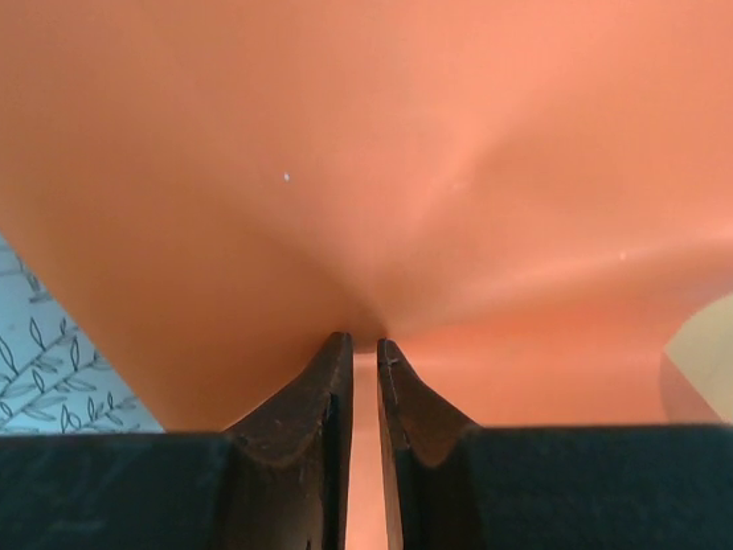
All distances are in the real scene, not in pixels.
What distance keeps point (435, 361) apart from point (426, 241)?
0.142 ft

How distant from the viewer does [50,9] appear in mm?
99

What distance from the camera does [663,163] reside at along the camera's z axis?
18.6 cm

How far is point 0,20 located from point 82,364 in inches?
2.83

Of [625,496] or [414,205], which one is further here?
[414,205]

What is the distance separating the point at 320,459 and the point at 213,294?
69mm

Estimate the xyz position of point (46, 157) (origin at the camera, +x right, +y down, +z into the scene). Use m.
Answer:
(-0.066, -0.024, 0.106)

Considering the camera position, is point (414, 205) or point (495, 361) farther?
point (495, 361)

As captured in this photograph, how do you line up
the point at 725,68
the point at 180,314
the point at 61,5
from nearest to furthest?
1. the point at 61,5
2. the point at 180,314
3. the point at 725,68

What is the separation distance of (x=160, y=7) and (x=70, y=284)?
2.49 inches

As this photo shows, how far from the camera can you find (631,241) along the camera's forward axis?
0.19m

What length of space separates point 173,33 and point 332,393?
0.274 ft

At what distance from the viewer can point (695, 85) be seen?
0.18m

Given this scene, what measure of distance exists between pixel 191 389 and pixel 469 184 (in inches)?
4.01

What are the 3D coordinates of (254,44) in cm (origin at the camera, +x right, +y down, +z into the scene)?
(-2.6, -5.4, 12.0)

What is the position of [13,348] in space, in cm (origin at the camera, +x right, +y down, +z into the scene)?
(-7.6, 1.6, 10.9)

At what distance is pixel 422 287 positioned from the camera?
165mm

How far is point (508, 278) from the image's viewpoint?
18.2 cm

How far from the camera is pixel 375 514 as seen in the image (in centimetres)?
18.4

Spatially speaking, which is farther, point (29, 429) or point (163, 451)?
point (29, 429)

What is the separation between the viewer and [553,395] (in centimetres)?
21.6

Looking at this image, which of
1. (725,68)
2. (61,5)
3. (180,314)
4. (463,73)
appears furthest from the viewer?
(725,68)

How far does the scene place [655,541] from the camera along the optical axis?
0.03m
